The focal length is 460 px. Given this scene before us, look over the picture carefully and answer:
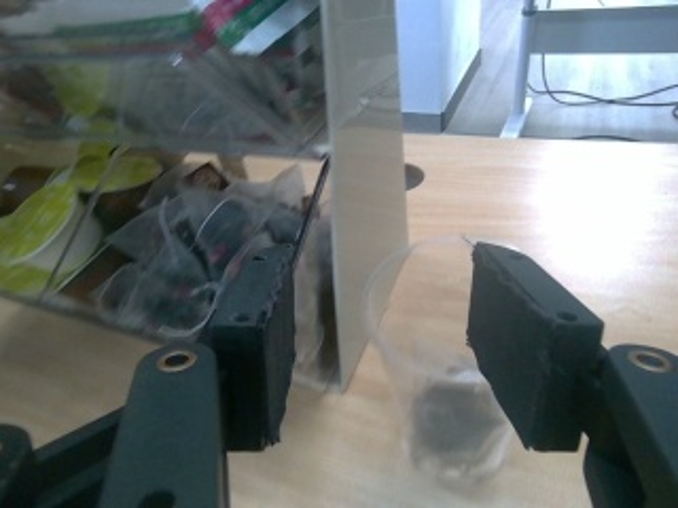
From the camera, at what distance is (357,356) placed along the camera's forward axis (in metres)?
0.256

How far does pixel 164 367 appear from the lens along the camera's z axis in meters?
0.069

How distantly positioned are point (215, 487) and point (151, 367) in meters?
0.025

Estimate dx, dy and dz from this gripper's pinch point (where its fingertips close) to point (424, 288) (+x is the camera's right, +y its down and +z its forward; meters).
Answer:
(0.025, 0.008, 0.077)

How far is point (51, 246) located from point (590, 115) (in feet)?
6.335

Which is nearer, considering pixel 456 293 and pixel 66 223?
pixel 456 293

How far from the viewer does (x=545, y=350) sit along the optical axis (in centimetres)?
6.9

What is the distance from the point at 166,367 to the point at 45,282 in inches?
8.64

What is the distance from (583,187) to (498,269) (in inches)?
12.61

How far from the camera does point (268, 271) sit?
0.296 feet

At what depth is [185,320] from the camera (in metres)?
0.224

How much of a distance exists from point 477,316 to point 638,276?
240 mm

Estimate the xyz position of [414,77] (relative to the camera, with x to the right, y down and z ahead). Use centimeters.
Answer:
(29.1, -68.4, 177.2)

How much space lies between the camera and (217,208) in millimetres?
250

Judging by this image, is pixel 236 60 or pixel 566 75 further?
pixel 566 75

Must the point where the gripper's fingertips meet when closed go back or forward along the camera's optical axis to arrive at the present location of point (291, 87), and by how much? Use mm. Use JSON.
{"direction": "forward", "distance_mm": 58}

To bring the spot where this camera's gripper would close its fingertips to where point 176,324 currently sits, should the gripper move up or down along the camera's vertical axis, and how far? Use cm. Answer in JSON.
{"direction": "down", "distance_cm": 2.8}

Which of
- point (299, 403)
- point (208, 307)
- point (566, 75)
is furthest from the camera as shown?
point (566, 75)

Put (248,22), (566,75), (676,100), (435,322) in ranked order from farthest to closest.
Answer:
(566,75) > (676,100) > (435,322) > (248,22)

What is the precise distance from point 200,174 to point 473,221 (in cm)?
19.7

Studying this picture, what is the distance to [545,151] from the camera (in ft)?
1.336

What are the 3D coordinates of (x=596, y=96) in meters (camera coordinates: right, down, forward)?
(1.033, -0.634, 1.823)

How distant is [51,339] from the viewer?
312 millimetres

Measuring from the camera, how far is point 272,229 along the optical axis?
0.786 ft

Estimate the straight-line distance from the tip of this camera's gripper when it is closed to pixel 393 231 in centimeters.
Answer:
16.6

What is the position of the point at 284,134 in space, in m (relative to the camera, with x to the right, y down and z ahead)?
(-0.021, -0.048, 0.184)

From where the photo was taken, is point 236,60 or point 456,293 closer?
point 236,60
